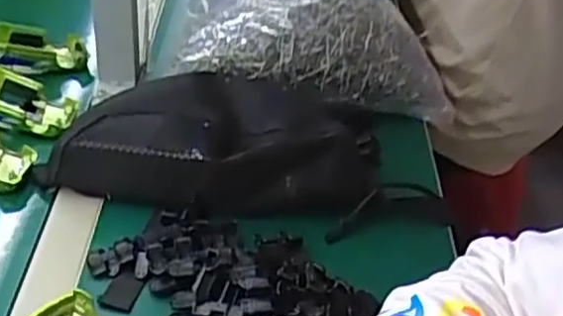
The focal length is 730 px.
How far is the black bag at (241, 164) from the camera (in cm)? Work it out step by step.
Endpoints: (52, 151), (446, 207)
Actual span ≈ 35.1 cm
Apparent span = sqrt((446 - 52)^2 + (207 - 151)^2) = 398 px
Depth = focal length * actual span / apparent span = 730 * 35.1 / 398 = 64.4 cm
